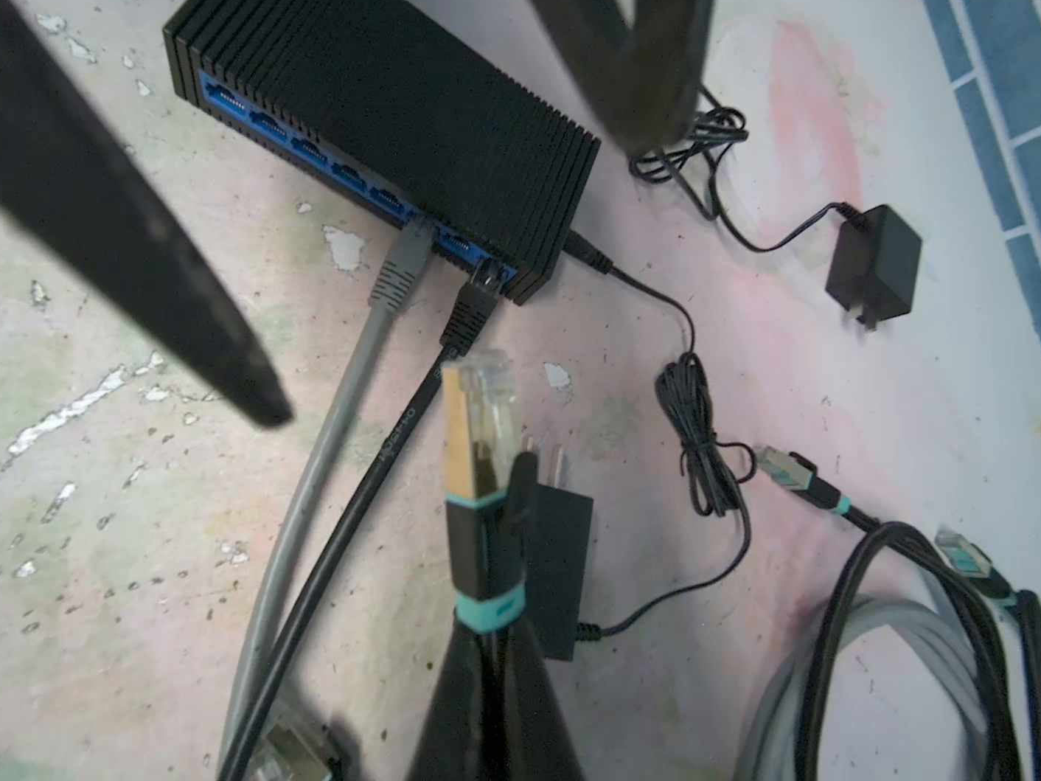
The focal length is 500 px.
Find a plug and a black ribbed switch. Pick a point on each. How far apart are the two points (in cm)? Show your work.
Plug: pixel (478, 433), depth ≈ 8.1 cm
Black ribbed switch: pixel (379, 88), depth ≈ 17.2 cm
Gap across the image ≈ 10.5 cm
Depth gap = 17.2 - 8.1 = 9.1 cm
Straight-line distance = √(gap across the image² + depth gap²) = √(10.5² + 9.1²) = 13.9 cm
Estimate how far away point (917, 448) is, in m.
0.29
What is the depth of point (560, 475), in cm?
19.7
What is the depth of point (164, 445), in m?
0.15
